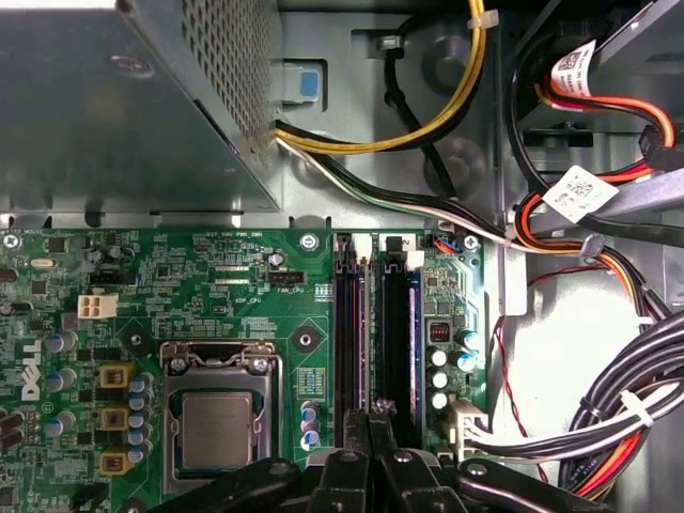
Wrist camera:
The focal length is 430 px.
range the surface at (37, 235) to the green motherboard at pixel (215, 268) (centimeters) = 8
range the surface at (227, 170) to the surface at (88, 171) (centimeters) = 4
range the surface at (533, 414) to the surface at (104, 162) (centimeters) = 21
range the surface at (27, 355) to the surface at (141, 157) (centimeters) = 13
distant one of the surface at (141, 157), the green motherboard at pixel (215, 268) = green motherboard at pixel (215, 268)
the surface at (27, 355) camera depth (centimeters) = 19
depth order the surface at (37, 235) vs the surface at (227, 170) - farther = surface at (37, 235)
